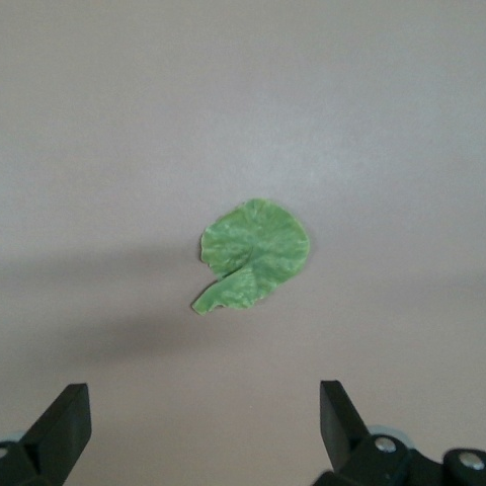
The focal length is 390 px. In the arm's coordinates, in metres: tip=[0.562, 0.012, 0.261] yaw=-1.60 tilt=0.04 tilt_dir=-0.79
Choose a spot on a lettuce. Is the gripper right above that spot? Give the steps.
Lettuce: at (255, 254)
Spot straight below the gripper: (214, 277)
Offset right in the picture: about 0.046 m
Offset up in the picture: about 0.024 m
Picture right, in the arm's axes = (cos(yaw), sin(yaw)) = (cos(-1.60), sin(-1.60)) = (-0.029, -1.000)
Picture up, in the arm's axes = (-sin(yaw), cos(yaw)) = (1.000, -0.029)
Move = offset right * picture right + offset up * picture up = 0.046 * (-0.029, -1.000) + 0.024 * (1.000, -0.029) = (0.023, -0.047) m
Target = tip + move = (0.562, 0.012) + (0.023, -0.047) = (0.585, -0.035) m
Length of the move = sqrt(0.023^2 + (-0.047)^2) = 0.052 m
Lined up (within 0.02 m)? 0.052 >= 0.02, so no
